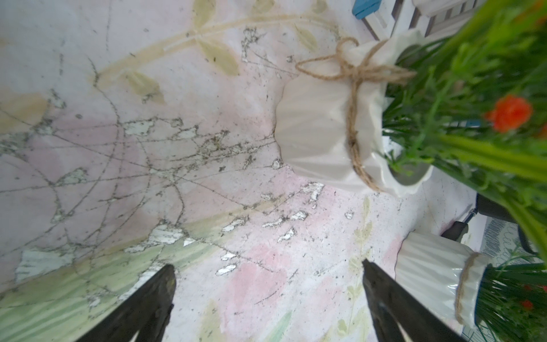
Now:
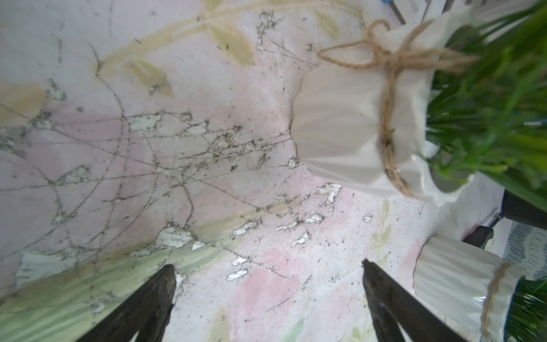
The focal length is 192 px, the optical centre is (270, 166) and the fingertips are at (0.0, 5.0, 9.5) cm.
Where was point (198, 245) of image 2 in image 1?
[189, 241]
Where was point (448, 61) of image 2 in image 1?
[395, 75]
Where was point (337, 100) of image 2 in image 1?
[312, 107]
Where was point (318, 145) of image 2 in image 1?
[300, 147]
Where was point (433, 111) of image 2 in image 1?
[388, 115]
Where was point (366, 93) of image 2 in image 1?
[335, 101]
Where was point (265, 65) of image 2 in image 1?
[249, 75]
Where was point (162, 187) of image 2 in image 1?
[155, 187]
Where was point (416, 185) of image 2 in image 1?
[378, 178]
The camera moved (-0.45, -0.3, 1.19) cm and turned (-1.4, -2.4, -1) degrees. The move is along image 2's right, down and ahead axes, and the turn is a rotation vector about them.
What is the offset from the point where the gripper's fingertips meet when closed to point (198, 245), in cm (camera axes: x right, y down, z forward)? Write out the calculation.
In image 1: (189, 241)
Lens distortion: small
Corrected for the turn = (189, 241) rotated by (1.4, 2.4, 1) degrees = (198, 233)
Disparity in y = 233 - 245 = -12 px
Pixels from centre = 233 - 166 = 67 px
Depth = (focal length · move down - pixels from centre · move ahead) / disparity = (192 · (-0.3) - 67 · 1.19) / (-12) = (-57.6 - 79.73) / (-12) = -137.33 / (-12) = 11.4 cm
Right of the camera ≈ -4.2 cm
Down from the camera ≈ 4.4 cm
From the fingertips = (right, down, depth) - fingertips = (-4.2, 4.4, 11.4) - (0.0, 5.0, 9.5) = (-4.2, -0.6, 1.9) cm
Would the fingertips close on that exact spot? no
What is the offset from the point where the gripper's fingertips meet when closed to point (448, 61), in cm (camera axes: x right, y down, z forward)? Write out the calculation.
In image 1: (395, 75)
Lens distortion: small
Corrected for the turn = (395, 75) rotated by (1.4, 2.4, 1) degrees = (410, 69)
Disparity in x = 410 - 448 = -38 px
Pixels from centre = 410 - 270 = 140 px
Depth = (focal length · move right - pixels from centre · move ahead) / disparity = (192 · (-0.45) - 140 · 1.19) / (-38) = (-86.4 - 166.6) / (-38) = -253 / (-38) = 6.7 cm
Right of the camera ≈ 6.2 cm
Down from the camera ≈ -3.4 cm
From the fingertips = (right, down, depth) - fingertips = (6.2, -3.4, 6.7) - (0.0, 5.0, 9.5) = (6.2, -8.4, -2.8) cm
Would the fingertips close on that exact spot? no
